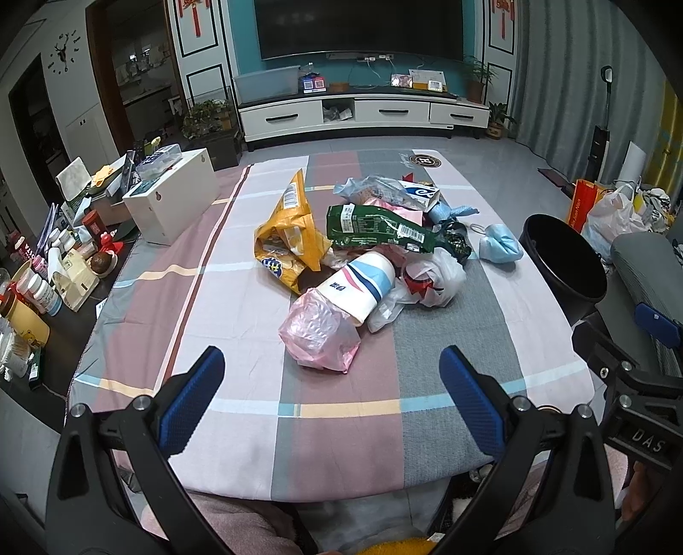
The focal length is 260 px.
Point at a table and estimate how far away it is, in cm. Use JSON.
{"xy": [222, 299], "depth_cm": 34.2}
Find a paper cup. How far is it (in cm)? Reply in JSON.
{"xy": [360, 284], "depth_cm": 28.6}
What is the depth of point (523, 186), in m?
1.34
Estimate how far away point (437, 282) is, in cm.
27.5
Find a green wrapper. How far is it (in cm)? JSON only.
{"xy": [376, 226], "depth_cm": 29.7}
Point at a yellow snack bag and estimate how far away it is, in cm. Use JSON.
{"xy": [289, 239], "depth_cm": 29.7}
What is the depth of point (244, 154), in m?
1.81
